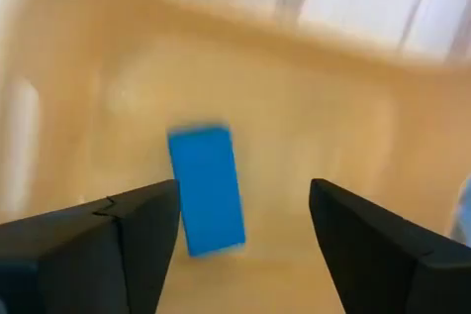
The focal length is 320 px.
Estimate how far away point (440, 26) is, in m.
0.211
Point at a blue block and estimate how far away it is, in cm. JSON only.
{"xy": [207, 190], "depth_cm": 16.3}
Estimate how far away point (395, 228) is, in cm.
7.0
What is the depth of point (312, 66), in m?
0.196
